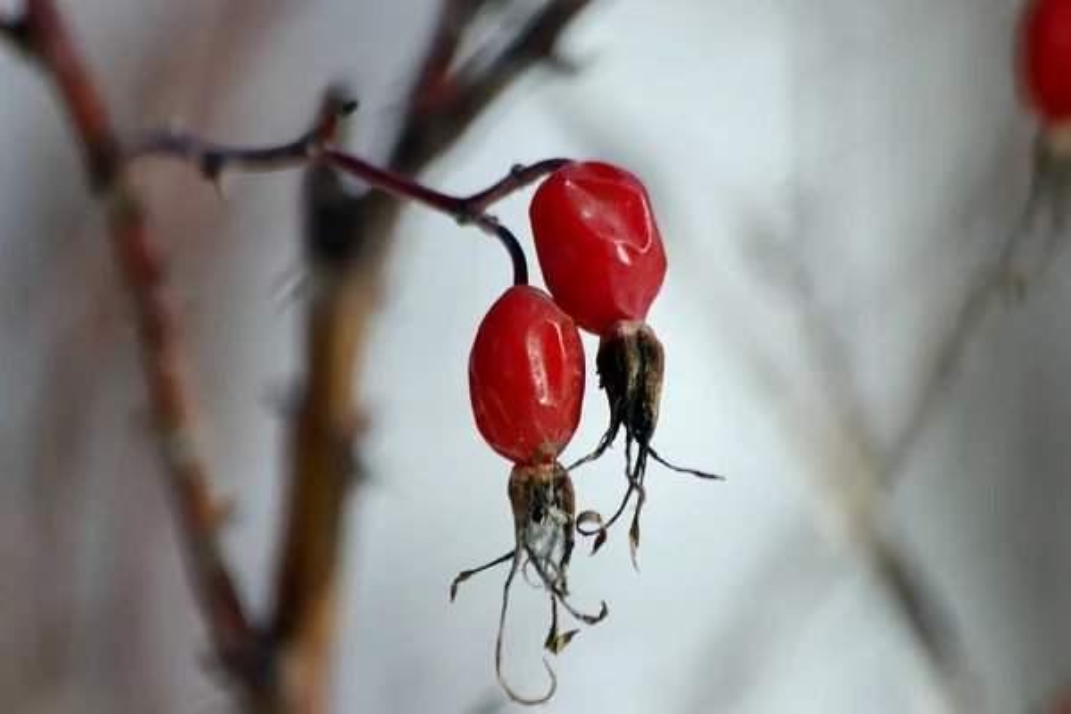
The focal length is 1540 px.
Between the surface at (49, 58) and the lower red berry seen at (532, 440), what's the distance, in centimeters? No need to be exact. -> Close to 8 centimeters.
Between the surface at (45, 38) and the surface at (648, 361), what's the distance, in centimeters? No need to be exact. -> Close to 8 centimeters.
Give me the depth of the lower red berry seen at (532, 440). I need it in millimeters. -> Approximately 141 millimeters.
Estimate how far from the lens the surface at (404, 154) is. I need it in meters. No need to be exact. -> About 0.18 meters from the camera.
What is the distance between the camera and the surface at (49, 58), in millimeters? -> The surface at (49, 58) sits about 177 millimeters away.
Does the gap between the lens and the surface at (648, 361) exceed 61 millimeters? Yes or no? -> Yes.
